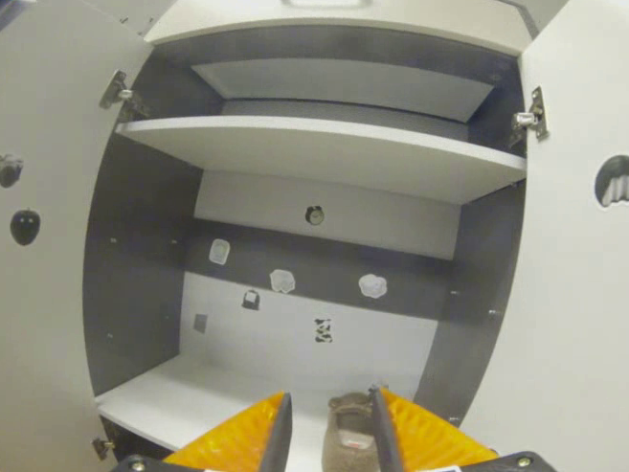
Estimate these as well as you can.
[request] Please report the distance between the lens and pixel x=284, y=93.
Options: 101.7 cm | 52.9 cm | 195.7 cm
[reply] 52.9 cm
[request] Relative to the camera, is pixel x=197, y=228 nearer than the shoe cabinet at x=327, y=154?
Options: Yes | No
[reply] No
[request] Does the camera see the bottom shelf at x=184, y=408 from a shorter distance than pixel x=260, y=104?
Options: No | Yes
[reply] Yes
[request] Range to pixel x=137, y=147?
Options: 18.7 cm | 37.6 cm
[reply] 37.6 cm
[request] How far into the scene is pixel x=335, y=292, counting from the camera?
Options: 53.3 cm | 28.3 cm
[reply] 53.3 cm
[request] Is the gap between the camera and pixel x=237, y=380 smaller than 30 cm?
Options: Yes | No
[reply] No
